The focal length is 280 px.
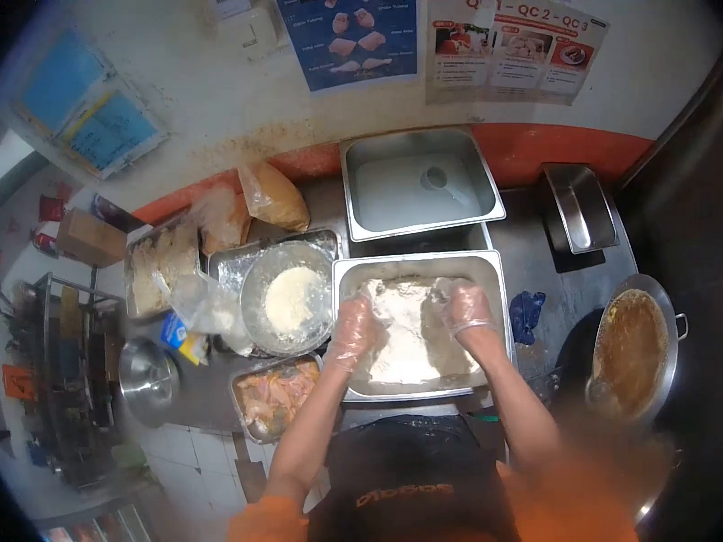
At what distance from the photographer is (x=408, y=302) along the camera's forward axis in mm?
614

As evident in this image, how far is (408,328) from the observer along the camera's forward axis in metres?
0.59

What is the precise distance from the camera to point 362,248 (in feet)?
2.39

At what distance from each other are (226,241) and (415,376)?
568 millimetres

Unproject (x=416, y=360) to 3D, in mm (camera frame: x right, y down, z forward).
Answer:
(116, 190, 556)

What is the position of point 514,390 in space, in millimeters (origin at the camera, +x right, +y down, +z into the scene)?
(216, 172, 326)

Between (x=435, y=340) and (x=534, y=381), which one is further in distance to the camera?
(x=534, y=381)

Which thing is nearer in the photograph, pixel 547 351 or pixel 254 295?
pixel 254 295

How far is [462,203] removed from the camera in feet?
2.00

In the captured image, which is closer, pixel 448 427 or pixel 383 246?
pixel 448 427

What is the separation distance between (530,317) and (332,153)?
0.72 metres

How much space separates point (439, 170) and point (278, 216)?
395 millimetres

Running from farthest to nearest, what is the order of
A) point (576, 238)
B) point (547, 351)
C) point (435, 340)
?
1. point (576, 238)
2. point (547, 351)
3. point (435, 340)

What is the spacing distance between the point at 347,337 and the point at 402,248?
366 mm

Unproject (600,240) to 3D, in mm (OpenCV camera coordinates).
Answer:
(847, -112, 710)

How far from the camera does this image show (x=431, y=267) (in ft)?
1.88

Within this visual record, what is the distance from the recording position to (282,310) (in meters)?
0.65

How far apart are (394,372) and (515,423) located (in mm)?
275

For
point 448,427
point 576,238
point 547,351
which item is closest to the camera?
point 448,427

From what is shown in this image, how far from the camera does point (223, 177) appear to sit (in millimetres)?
619

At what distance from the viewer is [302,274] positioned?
0.67m

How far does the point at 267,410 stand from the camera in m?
0.58

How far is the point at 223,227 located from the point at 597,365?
1.04 metres
